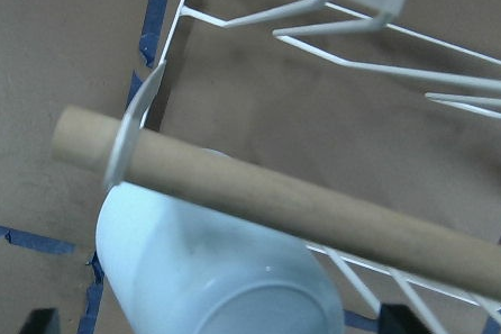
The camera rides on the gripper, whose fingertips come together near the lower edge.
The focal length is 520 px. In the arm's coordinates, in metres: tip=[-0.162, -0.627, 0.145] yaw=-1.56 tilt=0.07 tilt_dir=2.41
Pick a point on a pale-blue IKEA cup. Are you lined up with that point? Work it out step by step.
Pale-blue IKEA cup: at (198, 294)
Spot straight below the gripper: (216, 322)
Offset right in the image: about -0.006 m
Offset up in the image: about 0.016 m
Image right, in the arm's axes = (cos(yaw), sin(yaw)) = (cos(-1.56), sin(-1.56)) = (0.011, -1.000)
Image up, in the arm's axes = (-sin(yaw), cos(yaw)) = (1.000, 0.011)
Move = offset right * image right + offset up * image up = -0.006 * (0.011, -1.000) + 0.016 * (1.000, 0.011) = (0.016, 0.006) m
Goal = tip + move = (-0.162, -0.627) + (0.016, 0.006) = (-0.146, -0.621) m
Length of the move = sqrt(0.016^2 + 0.006^2) = 0.017 m
Lined up (within 0.02 m)? 0.017 < 0.02, so yes
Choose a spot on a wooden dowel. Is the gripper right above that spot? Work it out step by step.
Wooden dowel: at (321, 209)
Spot straight below the gripper: (216, 322)
Offset right in the image: about 0.023 m
Offset up in the image: about 0.045 m
Image right, in the arm's axes = (cos(yaw), sin(yaw)) = (cos(-1.56), sin(-1.56)) = (0.011, -1.000)
Image up, in the arm's axes = (-sin(yaw), cos(yaw)) = (1.000, 0.011)
Move = offset right * image right + offset up * image up = 0.023 * (0.011, -1.000) + 0.045 * (1.000, 0.011) = (0.045, -0.023) m
Goal = tip + move = (-0.162, -0.627) + (0.045, -0.023) = (-0.117, -0.650) m
Length of the move = sqrt(0.045^2 + (-0.023)^2) = 0.051 m
Lined up (within 0.02 m)? 0.051 >= 0.02, so no
